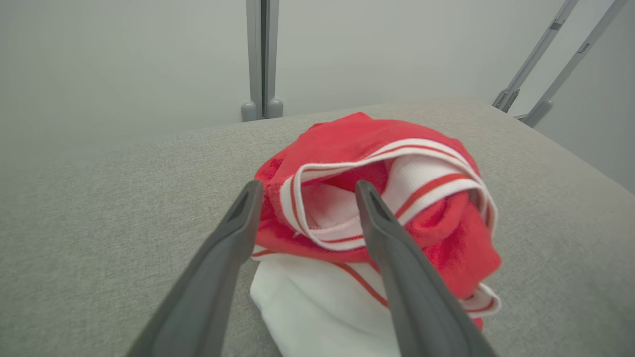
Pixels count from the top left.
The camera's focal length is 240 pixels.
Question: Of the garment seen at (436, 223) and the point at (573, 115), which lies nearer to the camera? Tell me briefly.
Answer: It's the garment seen at (436, 223).

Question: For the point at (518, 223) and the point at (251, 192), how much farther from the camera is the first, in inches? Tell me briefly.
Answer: Looks like 6.2 inches.

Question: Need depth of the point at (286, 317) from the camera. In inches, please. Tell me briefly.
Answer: Its depth is about 5.6 inches.

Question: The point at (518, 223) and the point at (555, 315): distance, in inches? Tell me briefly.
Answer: approx 3.7 inches

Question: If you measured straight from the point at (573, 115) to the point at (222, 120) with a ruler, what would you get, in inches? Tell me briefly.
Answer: Roughly 45.1 inches.

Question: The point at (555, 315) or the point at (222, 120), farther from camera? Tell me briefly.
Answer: I'd go with the point at (222, 120).

